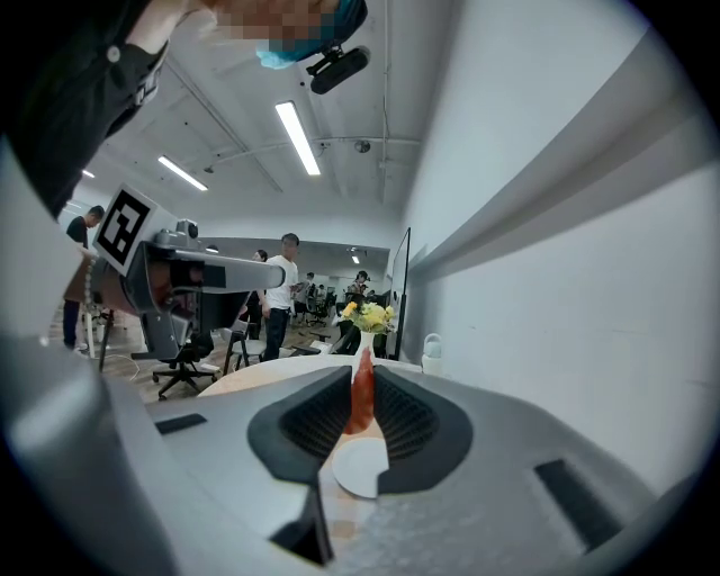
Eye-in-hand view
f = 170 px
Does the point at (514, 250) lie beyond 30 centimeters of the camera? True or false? true
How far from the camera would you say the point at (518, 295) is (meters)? 0.501
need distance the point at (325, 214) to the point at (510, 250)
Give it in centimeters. 348.2
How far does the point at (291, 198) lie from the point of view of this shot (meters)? 3.555
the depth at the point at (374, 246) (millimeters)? 3289
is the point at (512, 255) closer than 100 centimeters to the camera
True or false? true
